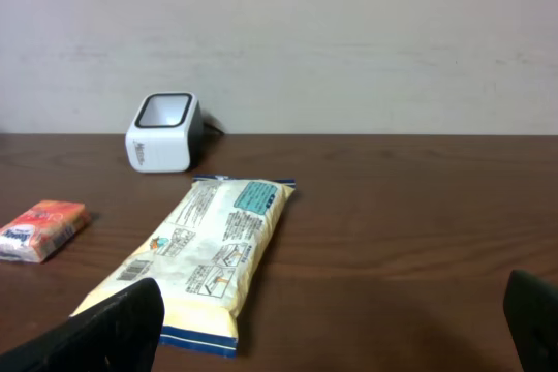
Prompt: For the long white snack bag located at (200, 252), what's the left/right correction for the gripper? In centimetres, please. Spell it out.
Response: Eleven centimetres left

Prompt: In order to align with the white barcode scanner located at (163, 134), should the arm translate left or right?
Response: Left

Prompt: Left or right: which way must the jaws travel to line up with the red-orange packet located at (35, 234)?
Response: Left

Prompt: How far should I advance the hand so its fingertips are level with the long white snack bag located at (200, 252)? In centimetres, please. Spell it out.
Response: Seventeen centimetres

